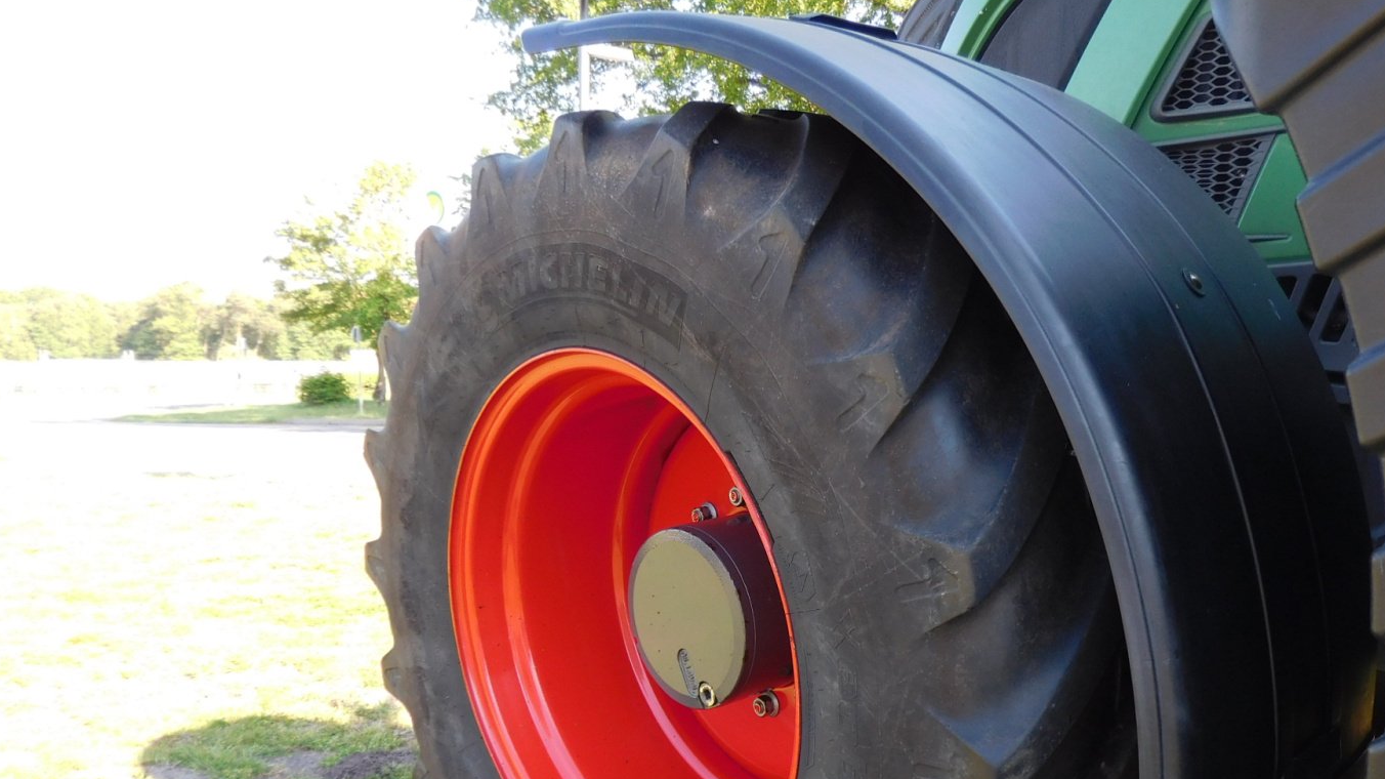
(1) From this vantage point, how far off is the black plastic fender?
Solution: 1.74 metres
(2) The hub center cover closer than the black rubber tire at (868, 572)? (Y/N)
Solution: N
(3) Distance between the hub center cover at (708, 611) and the black rubber tire at (868, 572) please
Solution: 0.44 metres
(4) Who's closer to the camera, the spot at (420, 447) or the spot at (1176, 485)?
Solution: the spot at (1176, 485)
(5) How far back from the lens is the spot at (528, 591)?
Solution: 2.90 metres
